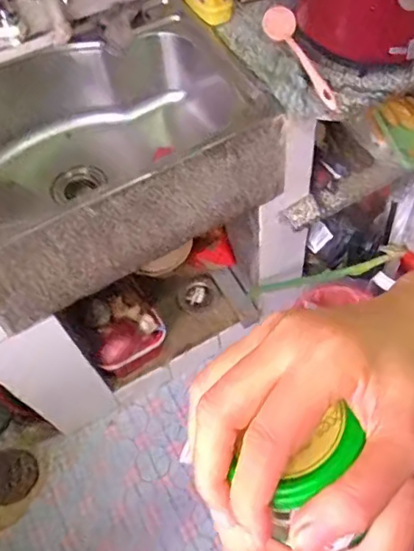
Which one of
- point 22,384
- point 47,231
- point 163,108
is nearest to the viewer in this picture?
point 47,231

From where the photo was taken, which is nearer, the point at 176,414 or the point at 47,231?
the point at 47,231

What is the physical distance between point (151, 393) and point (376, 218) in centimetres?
72.8

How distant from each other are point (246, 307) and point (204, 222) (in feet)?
1.686

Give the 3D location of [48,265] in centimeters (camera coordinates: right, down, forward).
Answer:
(-25.1, -1.9, 90.3)

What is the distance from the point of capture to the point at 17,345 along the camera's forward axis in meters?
1.320

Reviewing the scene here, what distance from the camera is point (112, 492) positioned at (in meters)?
1.433

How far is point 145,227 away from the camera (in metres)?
0.954

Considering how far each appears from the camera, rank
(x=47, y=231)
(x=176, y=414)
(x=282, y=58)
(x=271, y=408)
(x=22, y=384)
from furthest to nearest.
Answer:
(x=176, y=414) > (x=22, y=384) > (x=282, y=58) > (x=47, y=231) > (x=271, y=408)

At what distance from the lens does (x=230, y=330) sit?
1.469 metres

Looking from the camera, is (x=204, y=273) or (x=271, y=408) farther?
(x=204, y=273)

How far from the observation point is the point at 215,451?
0.804 ft

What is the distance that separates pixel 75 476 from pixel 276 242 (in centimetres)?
76.7

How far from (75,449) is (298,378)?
4.346ft

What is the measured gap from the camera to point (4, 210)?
1070 millimetres

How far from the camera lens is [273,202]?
1.115m

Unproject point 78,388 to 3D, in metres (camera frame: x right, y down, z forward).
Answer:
(-0.314, 0.273, 1.429)

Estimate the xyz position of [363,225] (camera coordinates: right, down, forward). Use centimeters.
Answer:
(38.6, -12.3, 131.2)

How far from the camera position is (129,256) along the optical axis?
980 mm

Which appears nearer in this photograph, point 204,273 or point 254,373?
point 254,373

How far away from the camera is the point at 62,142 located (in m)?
1.165

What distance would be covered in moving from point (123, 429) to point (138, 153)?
27.20 inches

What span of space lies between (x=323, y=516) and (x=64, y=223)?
705mm
